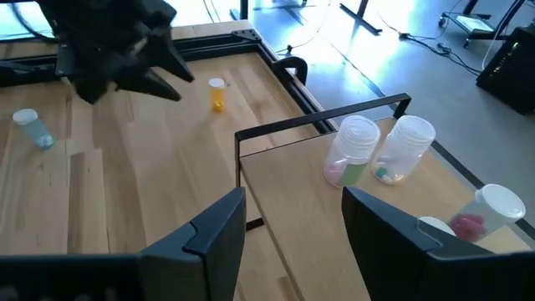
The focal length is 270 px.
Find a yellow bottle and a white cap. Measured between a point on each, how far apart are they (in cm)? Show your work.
Yellow bottle: pixel (216, 83), depth ~ 48.5 cm
White cap: pixel (25, 115), depth ~ 38.6 cm
Offset across the image ~ 26.5 cm
Depth offset = 48.5 - 38.6 = 9.9 cm
Distance = sqrt(offset across the image**2 + depth offset**2) = sqrt(26.5**2 + 9.9**2) = 28.3 cm
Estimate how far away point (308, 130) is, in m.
0.512
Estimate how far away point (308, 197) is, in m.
0.239
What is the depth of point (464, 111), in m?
2.064
